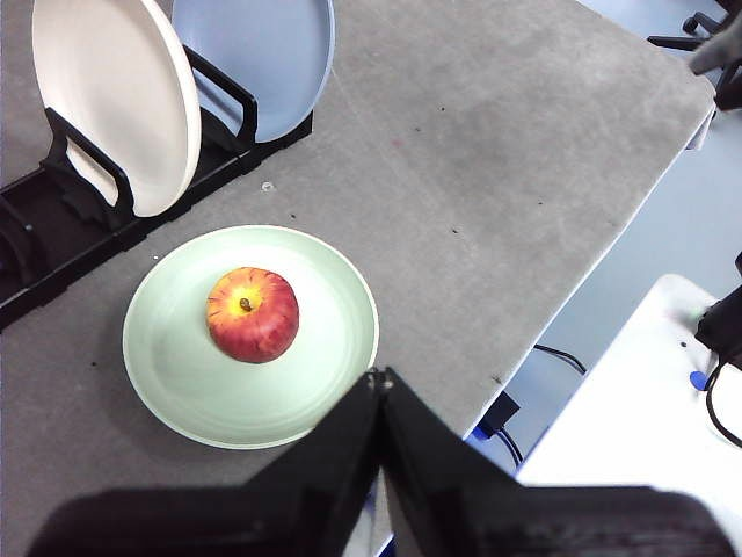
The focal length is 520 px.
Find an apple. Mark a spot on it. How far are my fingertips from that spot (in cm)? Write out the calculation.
Where the fingertips would meet: pixel (379, 385), depth ~ 13.3 cm
Apple: pixel (253, 313), depth ~ 38.5 cm
Forward = object depth - fingertip depth = 38.5 - 13.3 = 25.2 cm
Right of the fingertips ~ -9.2 cm
Down from the fingertips ~ -0.2 cm
Distance = sqrt(forward**2 + right**2 + down**2) = sqrt(25.2**2 + (-9.2)**2 + (-0.2)**2) = 26.8 cm
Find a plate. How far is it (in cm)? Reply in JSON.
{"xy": [325, 347], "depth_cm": 44.3}
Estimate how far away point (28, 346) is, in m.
0.413
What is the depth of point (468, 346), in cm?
47.1
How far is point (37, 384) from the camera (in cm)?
39.9
